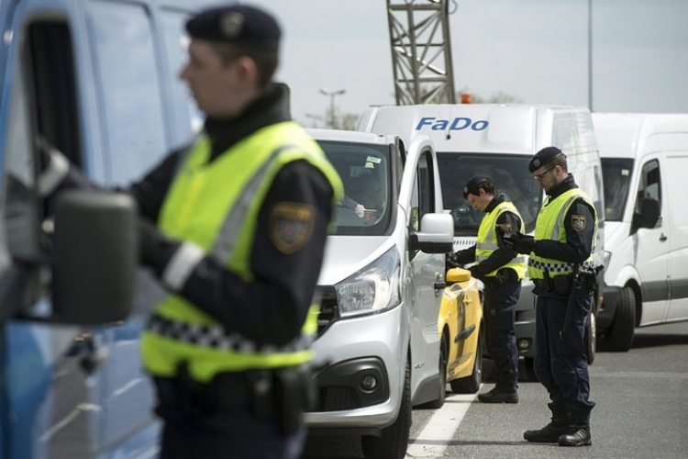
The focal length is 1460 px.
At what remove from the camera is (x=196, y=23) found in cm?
297

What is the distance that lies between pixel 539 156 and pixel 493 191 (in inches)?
95.9

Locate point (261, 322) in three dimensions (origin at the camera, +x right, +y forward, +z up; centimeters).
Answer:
(-16, 293, -19)

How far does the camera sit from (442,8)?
115 ft

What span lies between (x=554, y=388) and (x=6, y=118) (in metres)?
6.83

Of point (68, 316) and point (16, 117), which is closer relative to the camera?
point (68, 316)

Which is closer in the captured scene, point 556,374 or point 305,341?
point 305,341

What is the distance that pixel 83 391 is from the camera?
342 centimetres

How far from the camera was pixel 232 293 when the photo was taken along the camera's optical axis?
289cm

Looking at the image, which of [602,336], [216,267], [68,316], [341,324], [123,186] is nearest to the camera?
[68,316]

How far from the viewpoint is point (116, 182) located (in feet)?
12.1

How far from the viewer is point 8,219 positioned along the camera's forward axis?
9.69 ft

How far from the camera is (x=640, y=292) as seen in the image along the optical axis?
1678cm

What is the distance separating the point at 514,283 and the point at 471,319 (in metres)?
0.60

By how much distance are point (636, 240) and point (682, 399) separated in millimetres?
4994

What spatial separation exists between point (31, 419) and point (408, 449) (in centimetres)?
606

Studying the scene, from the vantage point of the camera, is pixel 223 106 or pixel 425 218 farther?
pixel 425 218

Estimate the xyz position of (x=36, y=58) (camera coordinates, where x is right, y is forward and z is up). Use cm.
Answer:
(-71, 336, 39)

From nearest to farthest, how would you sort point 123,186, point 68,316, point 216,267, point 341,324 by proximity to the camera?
point 68,316 < point 216,267 < point 123,186 < point 341,324

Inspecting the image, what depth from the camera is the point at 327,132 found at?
32.4ft

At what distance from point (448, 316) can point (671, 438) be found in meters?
1.85

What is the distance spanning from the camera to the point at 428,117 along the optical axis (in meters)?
14.5

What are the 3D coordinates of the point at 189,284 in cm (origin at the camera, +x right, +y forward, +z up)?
(-30, 279, -10)
